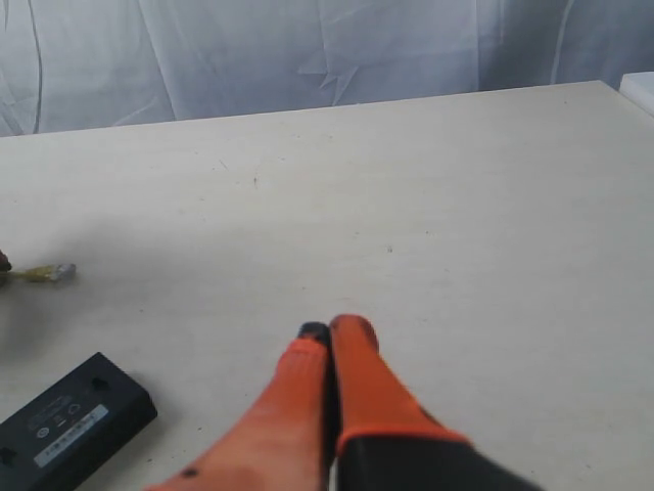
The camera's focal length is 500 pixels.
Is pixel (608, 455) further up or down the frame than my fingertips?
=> Pixel (608, 455) is further down in the frame.
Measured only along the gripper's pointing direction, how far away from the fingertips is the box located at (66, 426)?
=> I'd say 4.9 inches.
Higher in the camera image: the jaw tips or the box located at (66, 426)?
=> The jaw tips are higher in the camera image.
